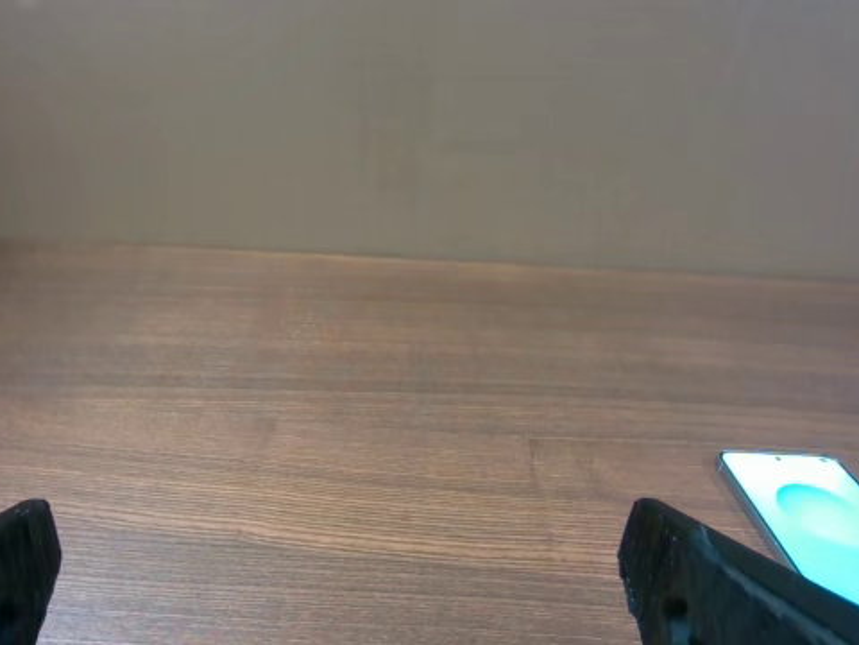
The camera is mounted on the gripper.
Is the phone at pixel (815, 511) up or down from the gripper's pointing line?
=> down
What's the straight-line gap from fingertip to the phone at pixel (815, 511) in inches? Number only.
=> 14
